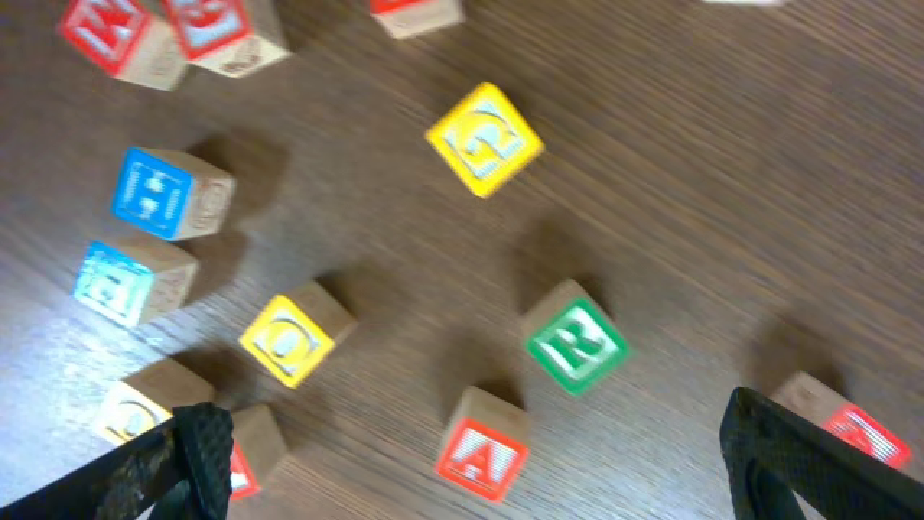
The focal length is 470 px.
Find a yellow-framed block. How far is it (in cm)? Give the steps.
Pixel: (485, 142)
Edge pixels: (456, 106), (514, 174)
Apparent size = sqrt((514 - 456)^2 + (174 - 106)^2) = 89 px
True size: about 3.3 cm
Depth = focal length * true size / apparent size = 470 * 3.3 / 89 = 17.4 cm
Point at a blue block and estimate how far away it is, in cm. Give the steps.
Pixel: (155, 185)
Edge pixels: (120, 178), (184, 210)
Apparent size = sqrt((184 - 120)^2 + (210 - 178)^2) = 72 px
True size: about 3.0 cm
Depth = focal length * true size / apparent size = 470 * 3.0 / 72 = 19.6 cm
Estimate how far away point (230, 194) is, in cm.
21.9
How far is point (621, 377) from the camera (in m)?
0.213
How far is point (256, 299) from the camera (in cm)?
22.8
